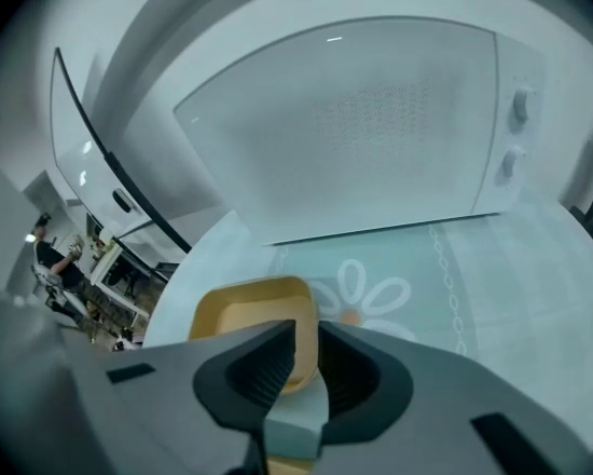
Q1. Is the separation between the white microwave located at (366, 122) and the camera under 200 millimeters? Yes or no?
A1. Yes.

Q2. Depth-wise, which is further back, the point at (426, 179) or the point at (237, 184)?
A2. The point at (237, 184) lies farther out.

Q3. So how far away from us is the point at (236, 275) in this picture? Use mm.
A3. That's 293 millimeters.

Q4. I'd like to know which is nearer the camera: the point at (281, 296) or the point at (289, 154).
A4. It's the point at (289, 154).

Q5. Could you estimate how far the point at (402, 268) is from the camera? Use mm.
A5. It's about 184 millimeters away.

